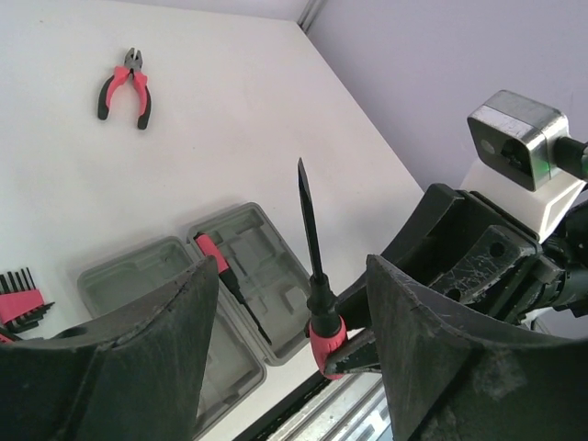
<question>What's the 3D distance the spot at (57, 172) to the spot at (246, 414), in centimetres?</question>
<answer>About 36.0 cm.</answer>
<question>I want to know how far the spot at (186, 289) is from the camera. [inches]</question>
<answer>About 4.2 in.</answer>
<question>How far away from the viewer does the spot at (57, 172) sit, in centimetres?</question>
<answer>About 42.4 cm.</answer>
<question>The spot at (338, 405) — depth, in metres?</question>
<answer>About 0.451 m.</answer>
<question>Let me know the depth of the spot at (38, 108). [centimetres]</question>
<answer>About 45.3 cm.</answer>
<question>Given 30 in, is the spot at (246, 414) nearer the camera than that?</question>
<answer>Yes.</answer>
